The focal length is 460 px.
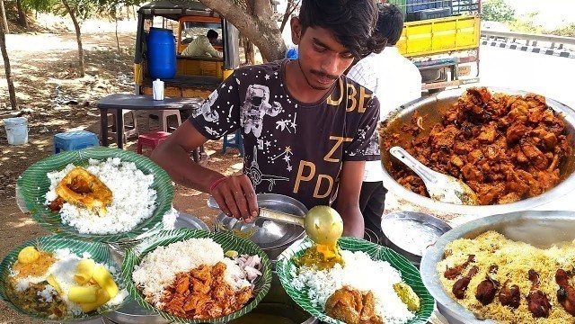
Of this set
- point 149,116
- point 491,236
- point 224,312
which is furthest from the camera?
point 149,116

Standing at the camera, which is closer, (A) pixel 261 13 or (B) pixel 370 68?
(B) pixel 370 68

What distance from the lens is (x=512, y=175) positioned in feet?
4.99

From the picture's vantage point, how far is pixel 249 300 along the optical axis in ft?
3.91

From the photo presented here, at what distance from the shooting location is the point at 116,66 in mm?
13016

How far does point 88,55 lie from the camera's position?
1327 centimetres

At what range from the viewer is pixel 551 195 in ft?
4.44

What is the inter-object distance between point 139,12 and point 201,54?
51.4 inches

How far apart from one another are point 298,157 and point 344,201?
0.88ft

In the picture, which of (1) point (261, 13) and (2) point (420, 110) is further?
(1) point (261, 13)

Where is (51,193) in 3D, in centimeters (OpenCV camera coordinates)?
(-69, 9, 135)

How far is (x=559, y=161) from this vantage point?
1532 millimetres

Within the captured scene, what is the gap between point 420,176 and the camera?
62.0 inches

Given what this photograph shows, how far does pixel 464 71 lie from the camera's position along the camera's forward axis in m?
8.52

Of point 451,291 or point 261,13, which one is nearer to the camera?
point 451,291

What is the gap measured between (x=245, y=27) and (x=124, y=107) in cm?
209

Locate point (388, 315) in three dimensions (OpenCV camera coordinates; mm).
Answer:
(253, 383, 1153)

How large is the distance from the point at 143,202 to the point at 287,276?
0.51 m

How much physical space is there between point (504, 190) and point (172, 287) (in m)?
1.08

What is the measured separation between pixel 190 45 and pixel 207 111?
697cm

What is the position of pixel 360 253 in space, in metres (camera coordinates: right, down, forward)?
(0.22, 0.27, 1.38)

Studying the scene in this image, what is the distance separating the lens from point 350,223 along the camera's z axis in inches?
72.1

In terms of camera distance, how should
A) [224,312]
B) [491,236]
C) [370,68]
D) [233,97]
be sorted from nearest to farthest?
[224,312], [491,236], [233,97], [370,68]
